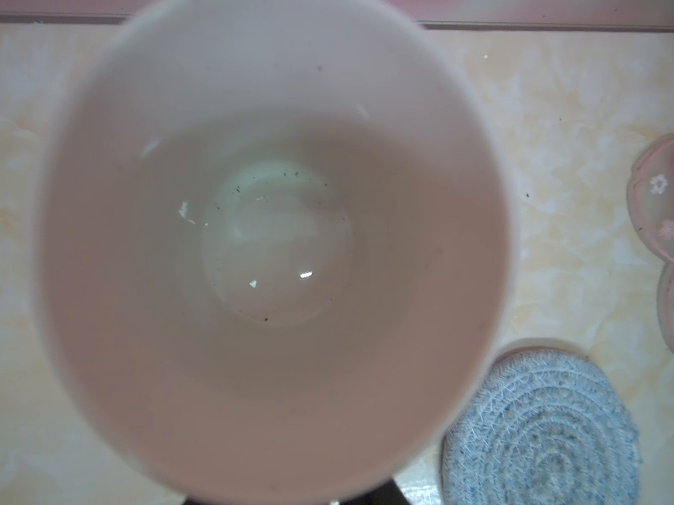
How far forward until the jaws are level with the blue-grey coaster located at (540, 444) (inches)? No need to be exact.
About 1 in
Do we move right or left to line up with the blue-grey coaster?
Right
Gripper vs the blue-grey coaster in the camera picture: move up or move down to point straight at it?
Down
